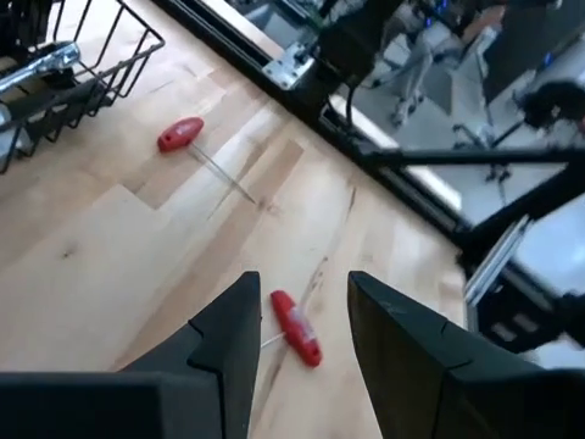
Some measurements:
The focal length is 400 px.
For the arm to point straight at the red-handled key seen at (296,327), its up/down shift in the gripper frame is 16.1 centimeters down.
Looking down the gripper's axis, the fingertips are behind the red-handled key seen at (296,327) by 21.6 centimeters.
